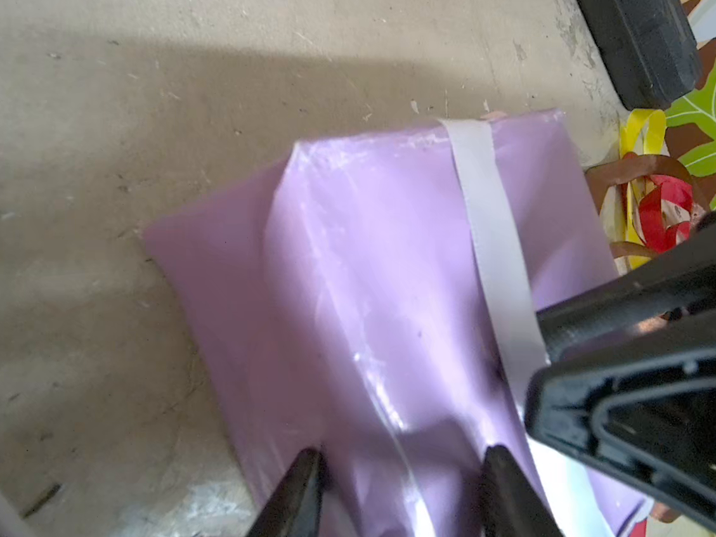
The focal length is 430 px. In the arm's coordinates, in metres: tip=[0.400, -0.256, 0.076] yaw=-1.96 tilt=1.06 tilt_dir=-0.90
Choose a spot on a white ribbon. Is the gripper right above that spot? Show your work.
White ribbon: at (486, 222)
Spot straight below the gripper: (407, 471)
Offset right in the image: about 0.011 m
Offset up in the image: about 0.054 m
Image right, in the arm's axes = (cos(yaw), sin(yaw)) = (cos(-1.96), sin(-1.96)) = (-0.379, -0.925)
Image up, in the arm's axes = (-sin(yaw), cos(yaw)) = (0.925, -0.379)
Move = offset right * image right + offset up * image up = 0.011 * (-0.379, -0.925) + 0.054 * (0.925, -0.379) = (0.046, -0.031) m
Goal = tip + move = (0.400, -0.256) + (0.046, -0.031) = (0.446, -0.287) m
Distance to move = sqrt(0.046^2 + (-0.031)^2) = 0.055 m
Lined up (within 0.02 m)? 0.055 >= 0.02, so no
